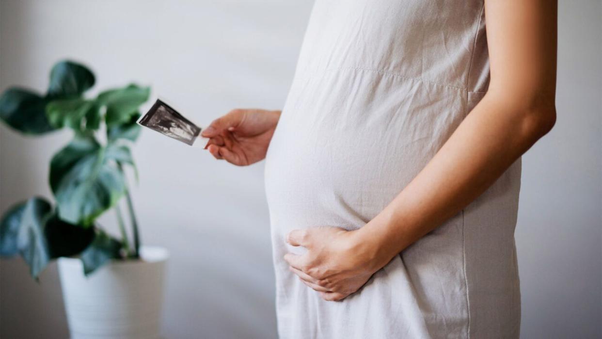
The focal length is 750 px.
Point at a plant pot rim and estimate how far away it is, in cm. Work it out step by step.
Location: (144, 259)
Opposite edges: (59, 260), (168, 254)
Span in the image = √((168 − 59)² + (260 − 254)²) = 109 px
True span ≈ 19.0 cm
Distance = focal length × true span / span in the image = 750 × 19.0 / 109 = 130.7 cm
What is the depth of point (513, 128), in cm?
56.4
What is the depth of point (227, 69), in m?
1.404
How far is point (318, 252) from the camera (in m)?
0.624
